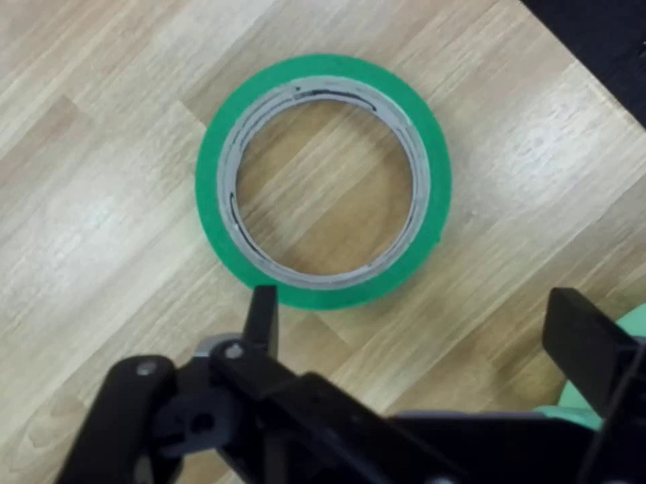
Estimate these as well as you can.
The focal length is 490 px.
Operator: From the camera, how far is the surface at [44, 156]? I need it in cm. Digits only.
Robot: 22.2
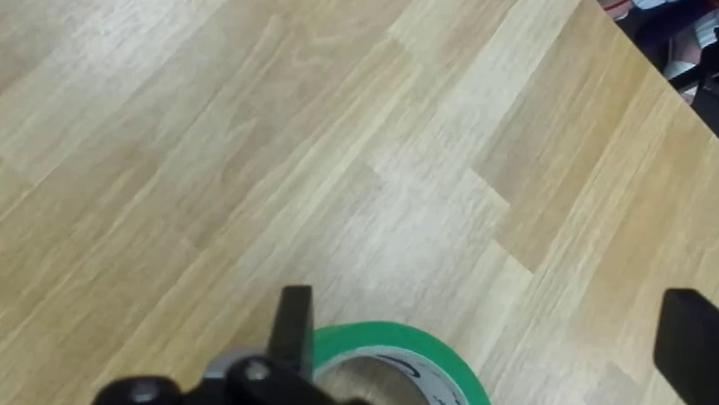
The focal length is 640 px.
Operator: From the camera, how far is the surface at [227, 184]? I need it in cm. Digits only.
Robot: 23.4
